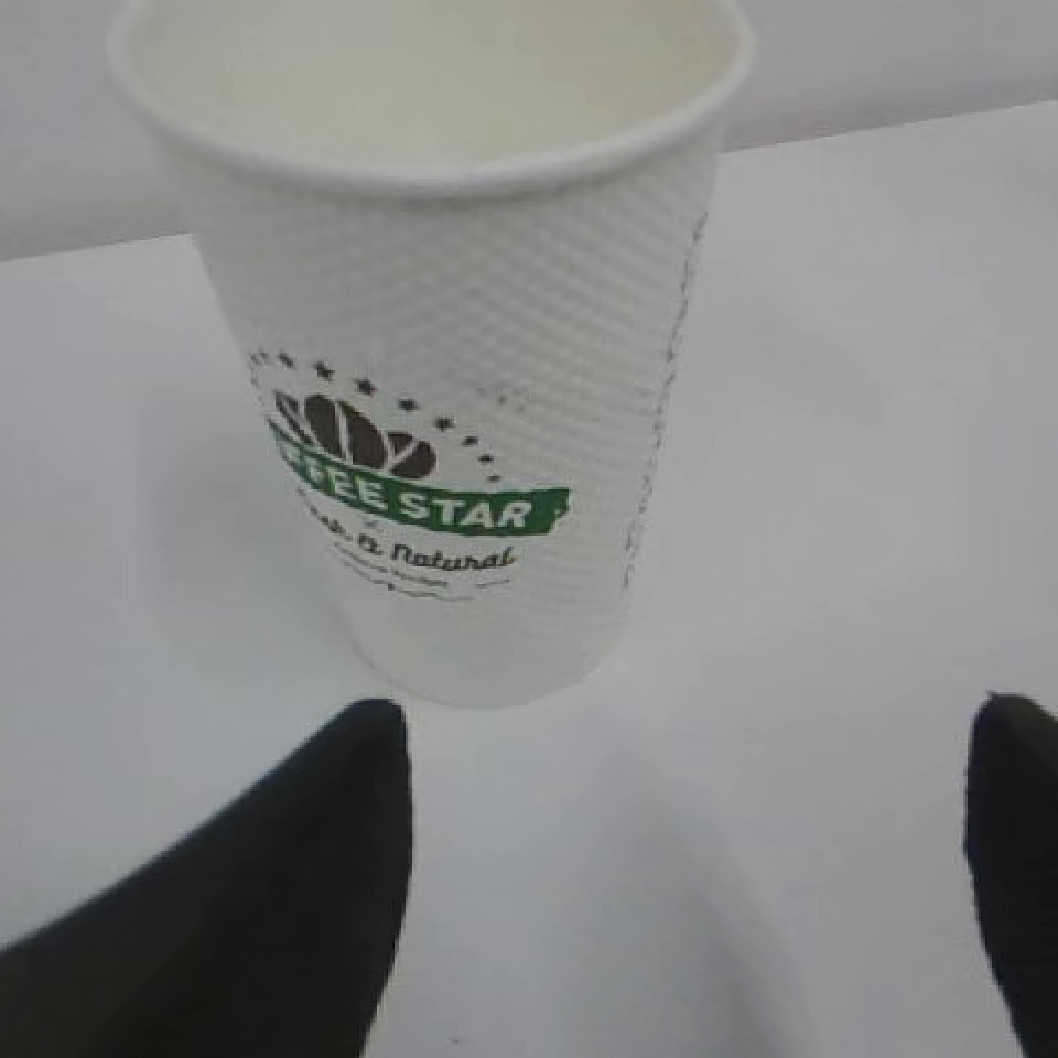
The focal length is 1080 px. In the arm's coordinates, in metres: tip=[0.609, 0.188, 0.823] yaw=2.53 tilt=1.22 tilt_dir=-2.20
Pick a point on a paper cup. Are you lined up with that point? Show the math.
Paper cup: pixel (452, 375)
Going straight down, the gripper lands at: (651, 1037)
Offset right in the picture ≈ -0.032 m
Offset up in the picture ≈ 0.046 m
Picture right, in the arm's axes = (cos(yaw), sin(yaw)) = (cos(2.53), sin(2.53)) = (-0.819, 0.574)
Picture up, in the arm's axes = (-sin(yaw), cos(yaw)) = (-0.574, -0.819)
Move = offset right × picture right + offset up × picture up = -0.032 × (-0.819, 0.574) + 0.046 × (-0.574, -0.819) = (0.000, -0.056) m
Goal = tip + move = (0.609, 0.188) + (0.000, -0.056) = (0.609, 0.132) m
Distance to move = √(0.000² + (-0.056)²) = 0.056 m
Lined up (within 0.02 m)? 0.056 ≥ 0.02, so no
